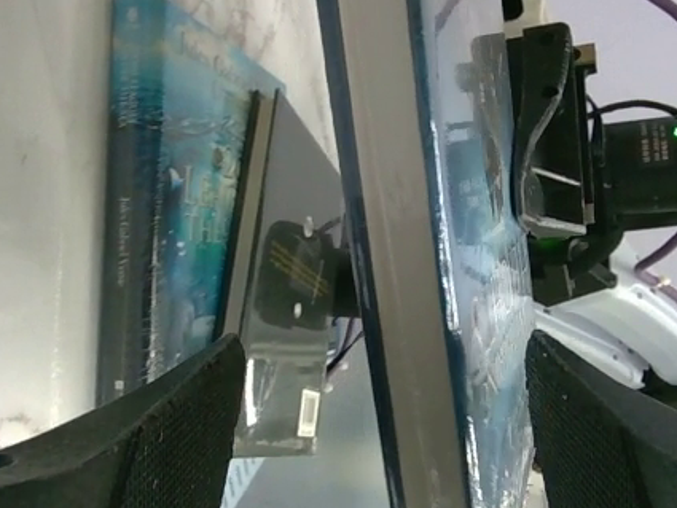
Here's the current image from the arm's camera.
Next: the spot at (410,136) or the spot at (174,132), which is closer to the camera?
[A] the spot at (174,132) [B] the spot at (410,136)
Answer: [B] the spot at (410,136)
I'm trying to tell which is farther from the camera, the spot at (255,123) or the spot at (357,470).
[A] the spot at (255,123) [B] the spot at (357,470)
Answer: [B] the spot at (357,470)
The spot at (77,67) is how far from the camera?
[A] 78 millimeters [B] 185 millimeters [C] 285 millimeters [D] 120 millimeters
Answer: [C] 285 millimeters
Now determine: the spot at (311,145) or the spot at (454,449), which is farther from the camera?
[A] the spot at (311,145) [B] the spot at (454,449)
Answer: [A] the spot at (311,145)
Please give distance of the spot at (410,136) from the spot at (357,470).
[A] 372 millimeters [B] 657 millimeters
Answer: [B] 657 millimeters
